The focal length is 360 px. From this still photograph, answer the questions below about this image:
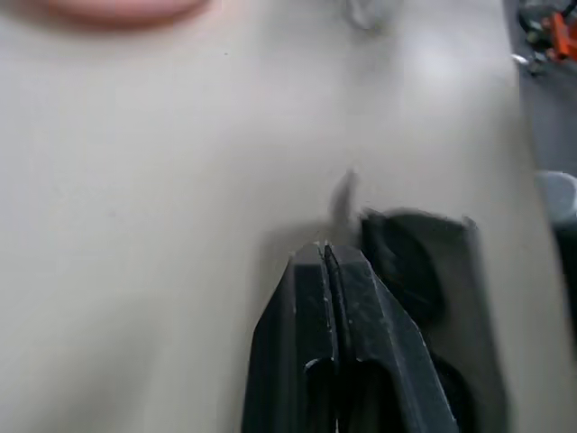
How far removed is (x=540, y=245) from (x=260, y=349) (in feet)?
0.832

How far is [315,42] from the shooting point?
0.288 metres

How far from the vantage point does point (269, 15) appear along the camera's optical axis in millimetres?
292

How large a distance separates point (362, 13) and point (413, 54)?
5.7 cm

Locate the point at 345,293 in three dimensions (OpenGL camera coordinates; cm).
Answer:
(1.1, -1.4, -6.8)

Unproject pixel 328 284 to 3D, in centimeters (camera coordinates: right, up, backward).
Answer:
(0.8, -1.3, -7.3)

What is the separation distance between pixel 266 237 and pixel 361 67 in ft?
0.570

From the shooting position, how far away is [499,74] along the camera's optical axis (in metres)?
0.326

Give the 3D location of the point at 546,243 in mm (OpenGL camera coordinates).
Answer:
(180, -17, -246)

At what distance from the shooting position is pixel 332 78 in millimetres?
272

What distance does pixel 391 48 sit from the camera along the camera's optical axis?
30.6cm

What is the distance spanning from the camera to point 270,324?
2.57 inches

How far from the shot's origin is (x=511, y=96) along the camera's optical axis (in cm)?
31.5

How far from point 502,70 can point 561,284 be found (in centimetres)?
20.9

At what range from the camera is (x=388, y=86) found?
0.283 meters

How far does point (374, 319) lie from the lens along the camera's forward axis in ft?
0.207
